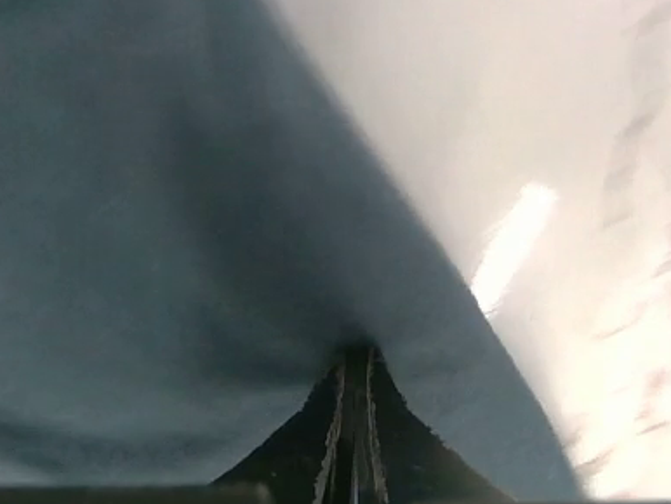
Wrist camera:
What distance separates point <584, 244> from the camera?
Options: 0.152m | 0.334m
0.152m

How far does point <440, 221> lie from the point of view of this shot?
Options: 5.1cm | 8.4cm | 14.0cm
14.0cm

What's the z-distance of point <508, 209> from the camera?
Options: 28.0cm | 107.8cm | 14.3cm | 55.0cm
14.3cm

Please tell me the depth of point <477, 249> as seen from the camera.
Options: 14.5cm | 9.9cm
14.5cm

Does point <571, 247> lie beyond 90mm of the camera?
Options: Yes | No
Yes

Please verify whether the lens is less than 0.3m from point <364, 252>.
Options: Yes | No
Yes

